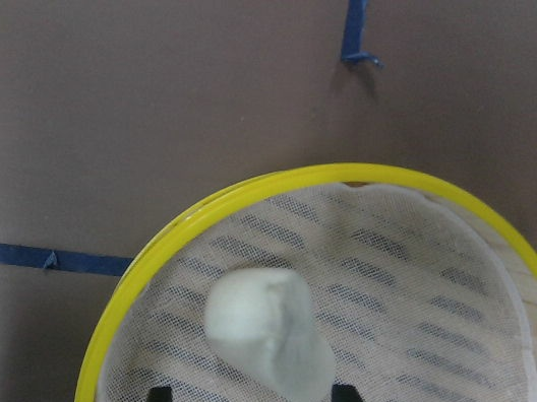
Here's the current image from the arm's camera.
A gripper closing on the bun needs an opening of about 47 millimeters.
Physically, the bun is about 67 millimeters in length.
